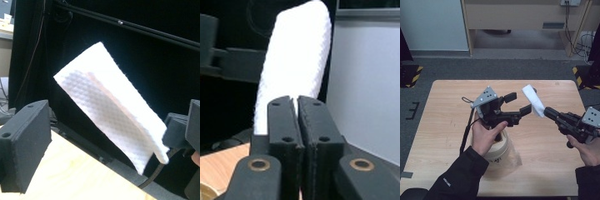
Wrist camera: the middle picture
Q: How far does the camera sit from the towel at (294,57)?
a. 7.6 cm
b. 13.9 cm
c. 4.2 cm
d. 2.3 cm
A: b. 13.9 cm
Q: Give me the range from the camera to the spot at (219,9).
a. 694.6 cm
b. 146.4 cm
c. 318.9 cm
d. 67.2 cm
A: b. 146.4 cm
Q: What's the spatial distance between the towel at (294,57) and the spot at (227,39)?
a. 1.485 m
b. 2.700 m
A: a. 1.485 m
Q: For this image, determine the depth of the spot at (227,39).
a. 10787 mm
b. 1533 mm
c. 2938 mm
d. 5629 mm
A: b. 1533 mm
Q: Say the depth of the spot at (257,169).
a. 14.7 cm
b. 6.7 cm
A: b. 6.7 cm
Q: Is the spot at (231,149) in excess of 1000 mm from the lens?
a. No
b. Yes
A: a. No
